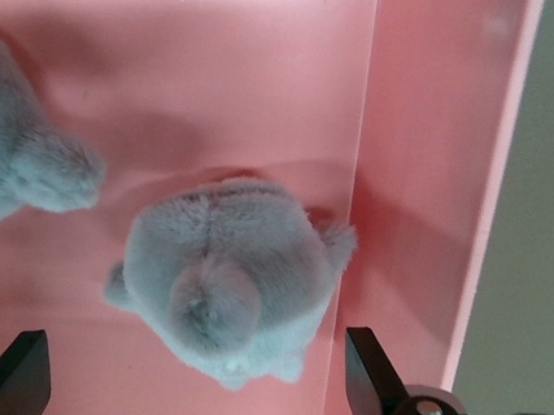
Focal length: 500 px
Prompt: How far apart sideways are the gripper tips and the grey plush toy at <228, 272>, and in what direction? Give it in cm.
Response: Right: 1.1 cm.

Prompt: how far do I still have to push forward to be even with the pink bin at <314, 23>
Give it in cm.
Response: Roughly 6.8 cm.

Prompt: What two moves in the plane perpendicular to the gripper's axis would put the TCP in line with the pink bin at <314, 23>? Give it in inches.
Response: Right: 1.9 in / up: 4.3 in.

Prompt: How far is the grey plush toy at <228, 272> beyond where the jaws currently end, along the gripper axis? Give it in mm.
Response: Roughly 10 mm.

